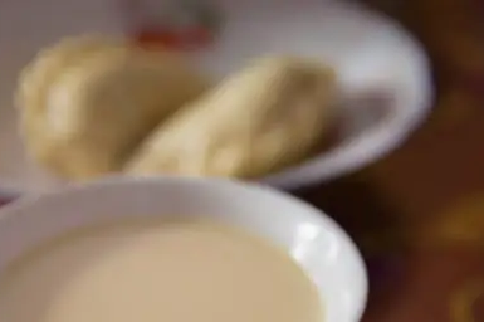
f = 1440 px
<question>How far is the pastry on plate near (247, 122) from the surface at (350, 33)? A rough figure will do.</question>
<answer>106 millimetres</answer>
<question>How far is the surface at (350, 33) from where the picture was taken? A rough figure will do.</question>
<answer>607 millimetres</answer>
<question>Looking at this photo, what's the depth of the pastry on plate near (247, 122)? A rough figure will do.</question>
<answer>523 millimetres</answer>
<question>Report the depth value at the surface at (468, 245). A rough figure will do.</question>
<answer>509 millimetres</answer>
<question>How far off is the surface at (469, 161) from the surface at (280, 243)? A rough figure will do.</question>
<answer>173 millimetres</answer>
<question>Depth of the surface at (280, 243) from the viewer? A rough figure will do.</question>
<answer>413 millimetres</answer>
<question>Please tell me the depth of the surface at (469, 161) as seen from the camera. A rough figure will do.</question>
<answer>563 millimetres</answer>
